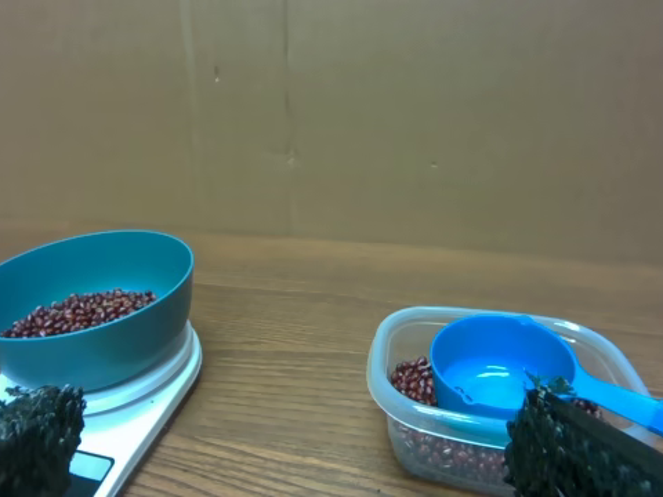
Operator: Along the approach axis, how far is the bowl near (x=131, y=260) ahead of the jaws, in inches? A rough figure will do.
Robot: About 12 in.
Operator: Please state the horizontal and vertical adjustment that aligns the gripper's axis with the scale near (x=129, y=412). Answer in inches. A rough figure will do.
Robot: Left: 5 in and down: 7 in.
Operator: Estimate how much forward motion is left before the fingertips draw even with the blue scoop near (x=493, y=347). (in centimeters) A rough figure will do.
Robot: About 20 cm.
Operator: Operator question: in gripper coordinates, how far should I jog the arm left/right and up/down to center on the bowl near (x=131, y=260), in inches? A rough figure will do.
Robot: Left: 6 in and down: 5 in.
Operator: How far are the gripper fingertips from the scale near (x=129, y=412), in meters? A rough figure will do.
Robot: About 0.27 m.
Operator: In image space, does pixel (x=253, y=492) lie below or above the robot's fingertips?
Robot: Below.
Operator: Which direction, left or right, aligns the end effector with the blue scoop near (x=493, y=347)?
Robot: Right.
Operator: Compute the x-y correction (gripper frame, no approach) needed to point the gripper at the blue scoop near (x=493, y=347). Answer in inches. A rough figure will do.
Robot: Right: 5 in and down: 5 in.
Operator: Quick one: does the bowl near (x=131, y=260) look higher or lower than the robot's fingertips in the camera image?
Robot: Higher.
